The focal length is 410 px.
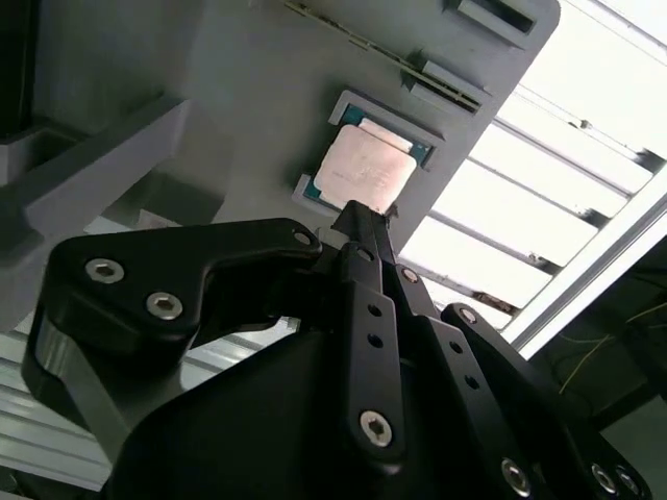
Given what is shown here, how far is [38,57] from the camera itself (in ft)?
0.660

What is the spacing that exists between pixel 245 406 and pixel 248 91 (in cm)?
17.7

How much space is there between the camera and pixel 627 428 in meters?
1.542

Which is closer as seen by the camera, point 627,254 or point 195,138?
point 195,138

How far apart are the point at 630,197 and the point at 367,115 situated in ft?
0.532

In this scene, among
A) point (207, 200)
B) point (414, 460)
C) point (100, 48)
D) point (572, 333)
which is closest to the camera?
point (414, 460)

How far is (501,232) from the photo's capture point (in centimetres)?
25.0

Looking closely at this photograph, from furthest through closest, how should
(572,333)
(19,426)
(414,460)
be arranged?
(572,333) → (19,426) → (414,460)

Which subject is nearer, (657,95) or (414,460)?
(414,460)

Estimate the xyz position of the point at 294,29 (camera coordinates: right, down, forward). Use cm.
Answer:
(-1.7, -10.1, 19.0)

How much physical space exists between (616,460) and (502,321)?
0.213 m

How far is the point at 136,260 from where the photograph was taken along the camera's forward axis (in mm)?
78

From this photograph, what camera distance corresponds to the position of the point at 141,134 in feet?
0.561

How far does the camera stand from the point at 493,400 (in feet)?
0.265

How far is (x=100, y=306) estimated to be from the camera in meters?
0.065

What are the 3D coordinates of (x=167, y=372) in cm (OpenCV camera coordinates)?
(-2.9, 2.2, 7.1)

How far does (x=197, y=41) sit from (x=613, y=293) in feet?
4.591

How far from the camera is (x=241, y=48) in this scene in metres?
0.195

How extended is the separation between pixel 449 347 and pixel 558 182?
0.599ft

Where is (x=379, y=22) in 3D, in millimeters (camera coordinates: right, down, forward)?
(22, -103, 186)

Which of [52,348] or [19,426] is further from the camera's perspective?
[19,426]

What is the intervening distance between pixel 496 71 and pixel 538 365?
1504mm

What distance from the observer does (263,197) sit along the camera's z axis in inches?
9.31
